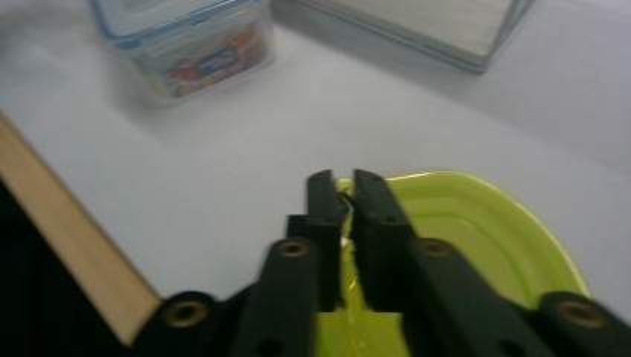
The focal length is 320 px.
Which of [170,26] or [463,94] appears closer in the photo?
[170,26]

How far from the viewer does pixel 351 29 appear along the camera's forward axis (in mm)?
305

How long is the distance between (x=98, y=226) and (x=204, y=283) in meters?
0.090

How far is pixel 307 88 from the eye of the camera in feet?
0.882

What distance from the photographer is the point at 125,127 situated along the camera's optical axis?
261mm

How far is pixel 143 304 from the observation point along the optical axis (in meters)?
0.190

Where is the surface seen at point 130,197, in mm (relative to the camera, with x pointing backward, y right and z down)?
(-227, -130, 13)

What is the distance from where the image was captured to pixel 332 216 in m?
0.083

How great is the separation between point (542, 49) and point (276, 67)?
0.749 ft

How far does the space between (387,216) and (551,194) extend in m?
0.184

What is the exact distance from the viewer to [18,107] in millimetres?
280

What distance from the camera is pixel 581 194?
8.03 inches

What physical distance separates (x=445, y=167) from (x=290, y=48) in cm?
17.5

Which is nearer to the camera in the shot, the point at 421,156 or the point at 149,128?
the point at 421,156

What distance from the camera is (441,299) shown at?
0.055m

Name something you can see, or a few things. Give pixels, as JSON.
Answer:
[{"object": "green bowl", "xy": [478, 229]}]

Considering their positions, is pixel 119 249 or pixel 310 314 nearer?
pixel 310 314

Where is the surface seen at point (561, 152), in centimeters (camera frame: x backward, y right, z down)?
(-22.0, 17.0, -1.8)
